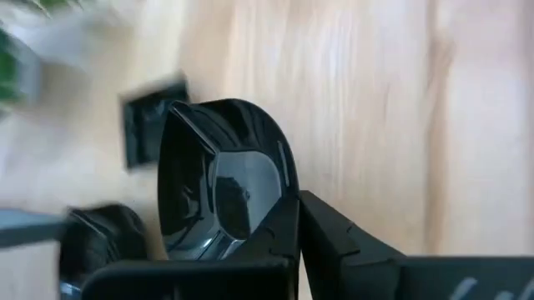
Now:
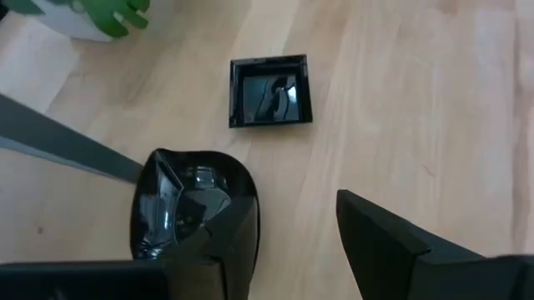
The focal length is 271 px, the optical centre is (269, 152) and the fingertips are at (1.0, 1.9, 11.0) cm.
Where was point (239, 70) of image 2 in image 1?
[132, 107]
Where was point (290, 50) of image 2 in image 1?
[182, 61]
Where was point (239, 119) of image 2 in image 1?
[143, 156]
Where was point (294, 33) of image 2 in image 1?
[184, 39]
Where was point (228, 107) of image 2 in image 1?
[124, 150]
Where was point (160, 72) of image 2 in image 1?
[75, 121]
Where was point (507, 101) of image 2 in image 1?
[419, 67]
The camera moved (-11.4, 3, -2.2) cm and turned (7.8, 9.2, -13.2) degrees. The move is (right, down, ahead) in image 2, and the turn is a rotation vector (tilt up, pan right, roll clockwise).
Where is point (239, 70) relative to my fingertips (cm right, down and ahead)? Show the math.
Match in image 1: (132, 107)
Lens distortion: small
Corrected for the turn = (132, 107) rotated by (-7.8, -9.2, 13.2) degrees = (88, 104)
Disparity in x = 88 - 239 = -151 px
Pixels from centre = 88 - 269 = -181 px
Depth = (focal length * move right - pixels from centre * move ahead) / disparity = (271 * (-11.4) - (-181) * (-2.2)) / (-151) = (-3089.4 - 398.2) / (-151) = -3487.6 / (-151) = 23.1 cm
Right of the camera = (x - centre x) * depth / focal length = (239 - 269) * 23.1 / 271 = -2.6 cm
Down from the camera = (y - centre y) * depth / focal length = (70 - 152) * 23.1 / 271 = -7.0 cm
Offset = (right, down, depth) - fingertips = (-2.6, -7.0, 23.1) - (1.0, 1.9, 11.0) = (-3.6, -8.9, 12.1) cm
If I closed now, would that point be between the fingertips? no
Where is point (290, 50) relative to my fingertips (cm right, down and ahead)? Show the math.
Match in image 1: (182, 61)
Lens distortion: small
Corrected for the turn = (182, 61) rotated by (-7.8, -9.2, 13.2) degrees = (156, 74)
Disparity in x = 156 - 290 = -134 px
Pixels from centre = 156 - 269 = -113 px
Depth = (focal length * move right - pixels from centre * move ahead) / disparity = (271 * (-11.4) - (-113) * (-2.2)) / (-134) = (-3089.4 - 248.6) / (-134) = -3338 / (-134) = 24.9 cm
Right of the camera = (x - centre x) * depth / focal length = (290 - 269) * 24.9 / 271 = 1.9 cm
Down from the camera = (y - centre y) * depth / focal length = (50 - 152) * 24.9 / 271 = -9.4 cm
Offset = (right, down, depth) - fingertips = (1.9, -9.4, 24.9) - (1.0, 1.9, 11.0) = (0.9, -11.3, 13.9) cm
If I closed now, would that point be between the fingertips? no
